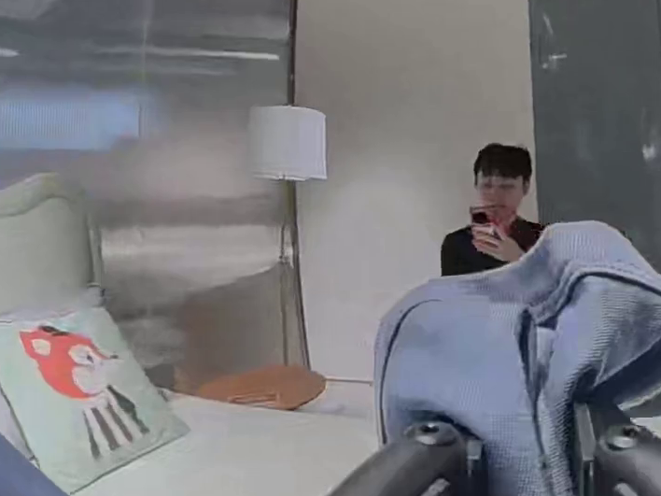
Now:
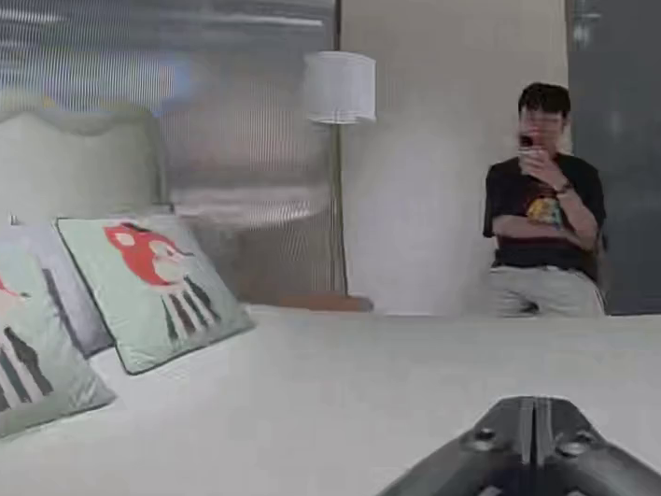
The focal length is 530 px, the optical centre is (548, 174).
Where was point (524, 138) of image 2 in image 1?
[476, 213]
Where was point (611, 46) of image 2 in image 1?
[579, 85]
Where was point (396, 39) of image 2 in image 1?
[353, 79]
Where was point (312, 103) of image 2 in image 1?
[260, 157]
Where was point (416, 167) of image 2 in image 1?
[375, 219]
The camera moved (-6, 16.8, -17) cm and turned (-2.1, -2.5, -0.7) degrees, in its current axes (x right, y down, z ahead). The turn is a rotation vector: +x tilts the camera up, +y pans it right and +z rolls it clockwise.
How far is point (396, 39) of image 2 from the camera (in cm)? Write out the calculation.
Same point in image 1: (353, 79)
Lens distortion: too large to triangulate
Depth by eye: about 299.0 cm
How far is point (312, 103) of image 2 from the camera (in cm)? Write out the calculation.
Same point in image 1: (260, 157)
Lens distortion: too large to triangulate
Depth by eye: about 221.0 cm
